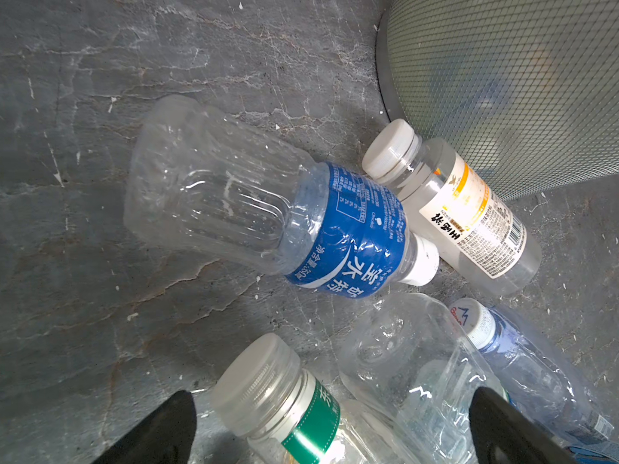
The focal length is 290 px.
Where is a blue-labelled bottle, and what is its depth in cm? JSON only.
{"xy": [227, 194], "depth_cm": 11.1}
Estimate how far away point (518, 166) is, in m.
0.21
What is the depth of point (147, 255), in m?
0.15
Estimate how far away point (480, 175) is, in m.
0.23
